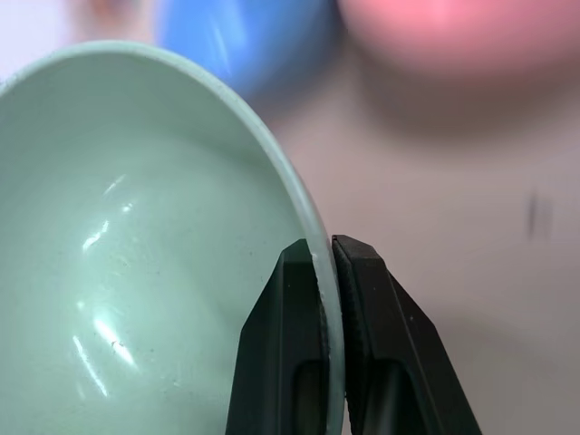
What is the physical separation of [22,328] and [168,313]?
0.06 m

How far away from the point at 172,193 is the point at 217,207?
1.9cm

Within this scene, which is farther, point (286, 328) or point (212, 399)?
point (212, 399)

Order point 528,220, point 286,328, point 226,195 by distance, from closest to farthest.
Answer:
point 286,328 → point 226,195 → point 528,220

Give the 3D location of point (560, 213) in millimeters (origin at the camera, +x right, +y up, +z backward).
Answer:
(108, 2, -140)

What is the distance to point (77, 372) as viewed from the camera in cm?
14.0

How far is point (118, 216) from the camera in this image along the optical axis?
0.446ft

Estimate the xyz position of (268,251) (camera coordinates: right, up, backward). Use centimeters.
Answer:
(-0.6, -1.0, -11.0)

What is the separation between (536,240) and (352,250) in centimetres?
10.9

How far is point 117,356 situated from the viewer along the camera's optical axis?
13.8 centimetres

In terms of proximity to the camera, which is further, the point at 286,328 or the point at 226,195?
the point at 226,195

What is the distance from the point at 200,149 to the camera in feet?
0.37

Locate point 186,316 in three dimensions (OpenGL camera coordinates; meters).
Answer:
(-0.037, -0.035, -0.127)

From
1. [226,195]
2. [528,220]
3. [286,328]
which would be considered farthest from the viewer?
[528,220]

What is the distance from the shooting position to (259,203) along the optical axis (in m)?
0.11

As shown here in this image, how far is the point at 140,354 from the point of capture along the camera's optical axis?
0.14 m

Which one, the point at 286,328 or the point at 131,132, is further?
the point at 131,132

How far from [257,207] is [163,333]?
6.2cm

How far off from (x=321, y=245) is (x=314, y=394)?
0.03 metres

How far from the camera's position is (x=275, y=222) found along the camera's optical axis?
0.11m

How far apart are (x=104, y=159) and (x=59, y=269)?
51mm

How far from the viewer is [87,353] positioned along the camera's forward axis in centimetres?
14.1

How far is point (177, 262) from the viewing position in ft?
0.42
